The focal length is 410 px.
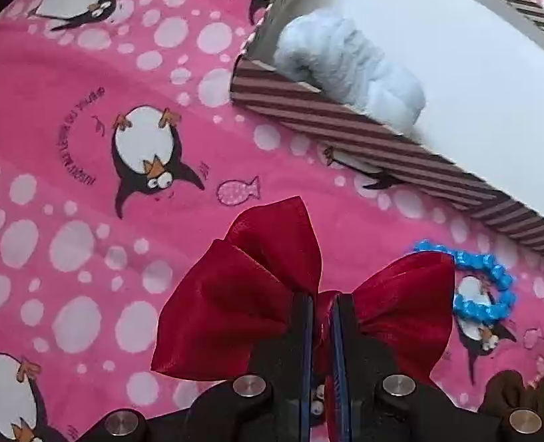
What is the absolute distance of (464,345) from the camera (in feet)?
0.645

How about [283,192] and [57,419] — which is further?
[283,192]

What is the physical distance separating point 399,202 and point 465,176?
39 millimetres

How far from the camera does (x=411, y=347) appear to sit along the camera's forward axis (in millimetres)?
134

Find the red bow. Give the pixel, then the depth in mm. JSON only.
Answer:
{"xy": [304, 287], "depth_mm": 125}

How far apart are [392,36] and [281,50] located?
0.387 ft

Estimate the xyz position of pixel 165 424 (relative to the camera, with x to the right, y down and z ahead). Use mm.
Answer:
(-22, 41, 74)

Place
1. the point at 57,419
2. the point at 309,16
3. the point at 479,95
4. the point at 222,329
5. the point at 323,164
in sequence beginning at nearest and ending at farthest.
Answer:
the point at 222,329, the point at 57,419, the point at 309,16, the point at 323,164, the point at 479,95

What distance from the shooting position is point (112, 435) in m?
0.065

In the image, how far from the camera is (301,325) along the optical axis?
0.104 meters

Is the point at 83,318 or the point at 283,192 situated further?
the point at 283,192

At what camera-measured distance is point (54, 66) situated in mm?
183

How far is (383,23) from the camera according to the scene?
0.252 meters

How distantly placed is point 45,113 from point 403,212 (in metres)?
0.192

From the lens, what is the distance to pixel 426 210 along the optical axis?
216mm

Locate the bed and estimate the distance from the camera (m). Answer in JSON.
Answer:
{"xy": [11, 174], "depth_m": 0.163}

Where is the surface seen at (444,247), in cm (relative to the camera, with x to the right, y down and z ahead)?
(9.0, 1.4, 20.2)

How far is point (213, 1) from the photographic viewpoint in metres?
0.218

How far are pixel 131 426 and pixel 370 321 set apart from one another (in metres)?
0.088
